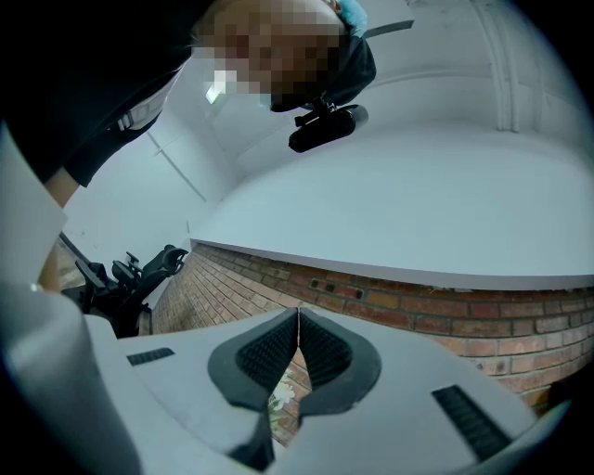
Query: Is pixel column 267, row 117 located more distant from the camera compared to pixel column 210, row 150?
Result: No.
Query: What is the distance between pixel column 210, row 150 and pixel column 195, row 176, measured point to point? I need it in m. Round it. Digits only.
Result: 0.6
Query: What distance is pixel column 279, row 292 from the camera at? I need it in m. Round it. Digits only.
Result: 0.7
Query: How far off is pixel column 199, row 276 from whoever took this picture? I need it in m. Round it. Digits only.
Result: 1.2
Query: If I'm looking through this camera, how far away is pixel column 195, row 176? I need it in m. Round it. Digits only.
Result: 2.1
Query: Which is farther from the spot the photo was taken from, pixel column 318, row 151 or pixel column 195, row 174?
Result: pixel column 195, row 174
